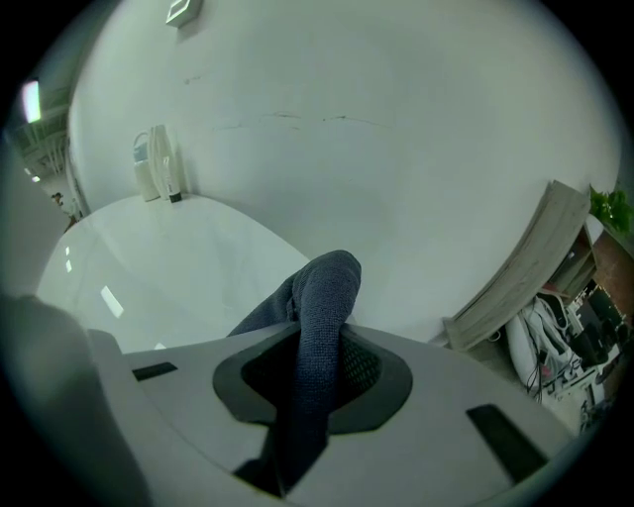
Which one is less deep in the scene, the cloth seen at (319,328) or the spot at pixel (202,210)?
The cloth seen at (319,328).
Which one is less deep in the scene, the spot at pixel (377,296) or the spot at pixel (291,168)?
The spot at pixel (291,168).
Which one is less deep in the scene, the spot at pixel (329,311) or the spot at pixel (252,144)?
The spot at pixel (329,311).
